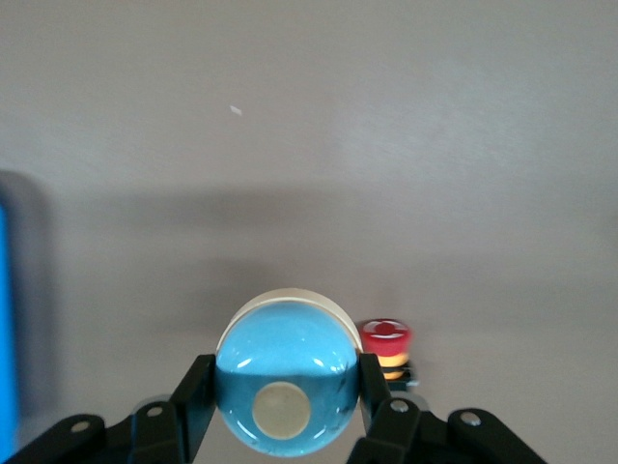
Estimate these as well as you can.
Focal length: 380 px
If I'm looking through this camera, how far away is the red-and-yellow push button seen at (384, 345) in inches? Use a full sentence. The picture puts the red-and-yellow push button seen at (384, 345) at a depth of 10.7 inches.
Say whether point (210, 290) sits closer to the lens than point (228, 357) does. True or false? False
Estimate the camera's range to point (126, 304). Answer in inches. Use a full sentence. From where the picture was taken, point (126, 304) is about 12.3 inches away.
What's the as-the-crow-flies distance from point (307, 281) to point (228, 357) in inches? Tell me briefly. Point (307, 281) and point (228, 357) sit about 6.6 inches from each other.
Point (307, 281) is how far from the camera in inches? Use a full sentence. From where the picture was taken, point (307, 281) is about 11.8 inches away.
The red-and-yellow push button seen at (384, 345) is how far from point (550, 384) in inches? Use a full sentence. The red-and-yellow push button seen at (384, 345) lies at a distance from point (550, 384) of about 6.0 inches.
